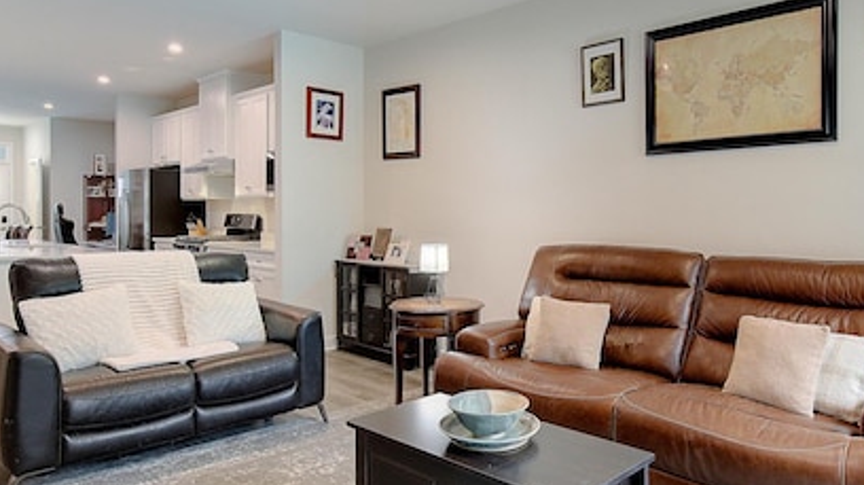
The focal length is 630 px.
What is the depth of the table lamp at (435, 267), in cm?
407.8
